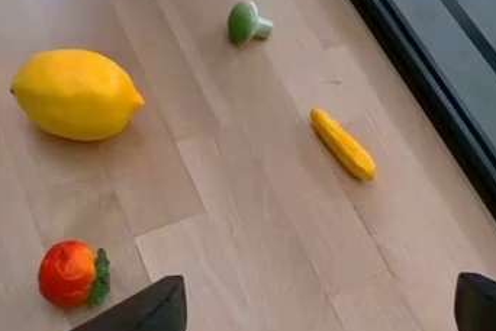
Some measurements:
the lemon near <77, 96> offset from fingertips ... Left: 118 millimetres, up: 28 millimetres, forward: 170 millimetres.
